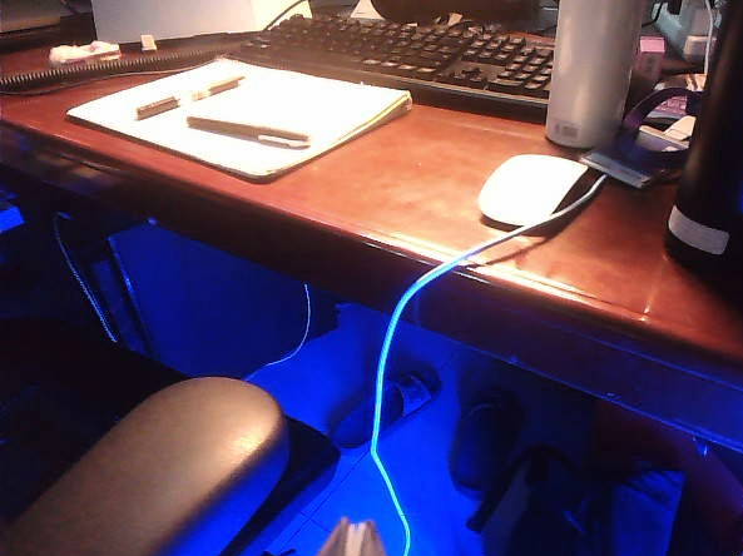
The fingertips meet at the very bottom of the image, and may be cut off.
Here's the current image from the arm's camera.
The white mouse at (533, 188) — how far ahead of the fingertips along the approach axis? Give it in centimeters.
35.1
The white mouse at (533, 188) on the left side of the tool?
Nope
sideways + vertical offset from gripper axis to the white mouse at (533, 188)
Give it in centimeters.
right by 9.7 / down by 5.3
